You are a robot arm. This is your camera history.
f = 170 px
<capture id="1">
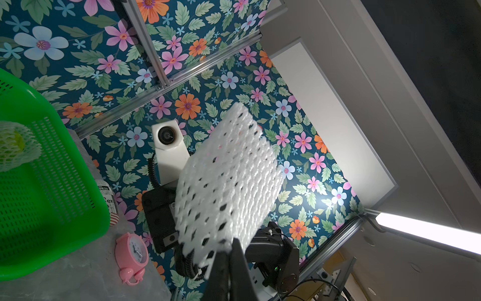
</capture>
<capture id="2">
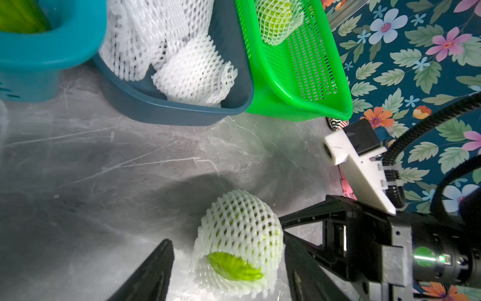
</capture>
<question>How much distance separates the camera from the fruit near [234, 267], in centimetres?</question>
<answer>14.0</answer>
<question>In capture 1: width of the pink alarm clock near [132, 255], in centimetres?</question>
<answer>10.4</answer>
